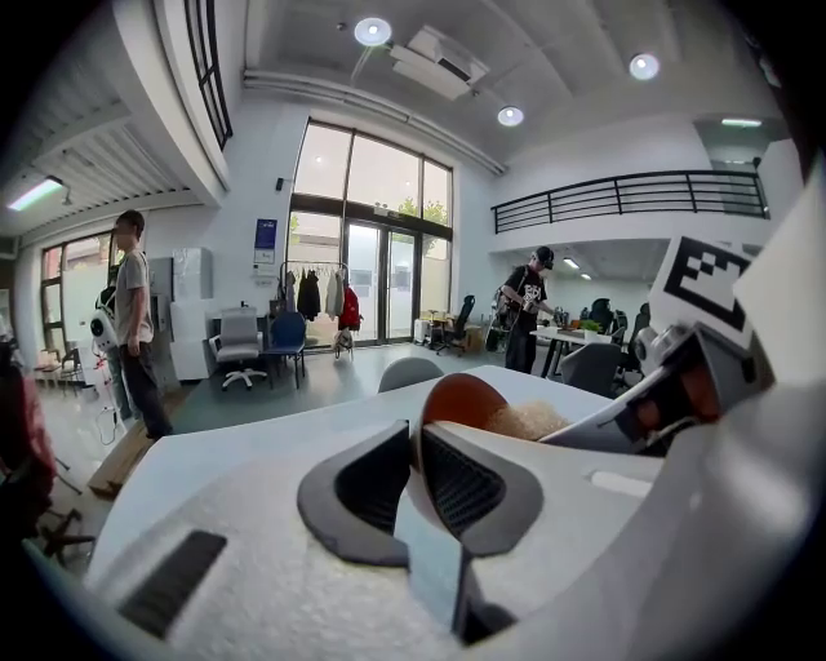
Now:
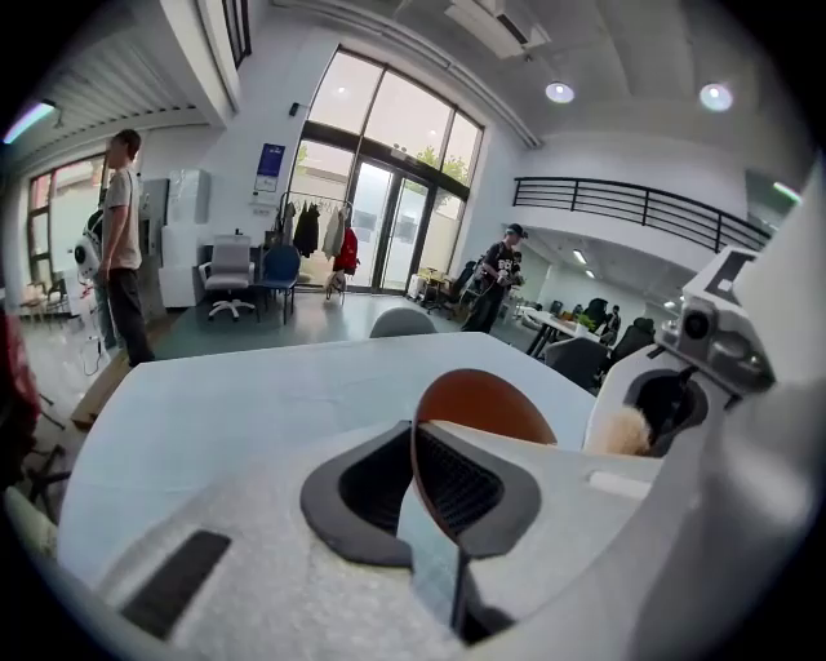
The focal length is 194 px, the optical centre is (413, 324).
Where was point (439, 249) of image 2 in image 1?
[436, 291]
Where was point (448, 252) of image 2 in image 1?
[445, 291]
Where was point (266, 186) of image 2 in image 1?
[265, 259]
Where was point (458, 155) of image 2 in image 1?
[435, 200]
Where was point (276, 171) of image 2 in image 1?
[272, 243]
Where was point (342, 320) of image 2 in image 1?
[354, 376]
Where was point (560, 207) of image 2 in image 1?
[540, 222]
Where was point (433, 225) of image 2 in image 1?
[425, 269]
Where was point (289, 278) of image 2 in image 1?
[297, 342]
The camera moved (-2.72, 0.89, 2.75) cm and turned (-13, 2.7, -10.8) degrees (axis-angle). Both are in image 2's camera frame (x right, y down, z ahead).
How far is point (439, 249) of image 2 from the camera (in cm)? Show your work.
Match in image 1: (436, 291)
Lens distortion: small
Corrected for the turn = (436, 291) rotated by (13, -2.7, 10.8) degrees = (438, 248)
Parallax in x = 438 - 439 = -1 px, too small to triangulate
Depth ≈ 422.1 cm
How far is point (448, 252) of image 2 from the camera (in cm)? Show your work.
Match in image 1: (445, 291)
Lens distortion: small
Corrected for the turn = (445, 291) rotated by (13, -2.7, 10.8) degrees = (448, 250)
Parallax in y = 250 - 252 = -2 px, too small to triangulate
Depth ≈ 438.1 cm
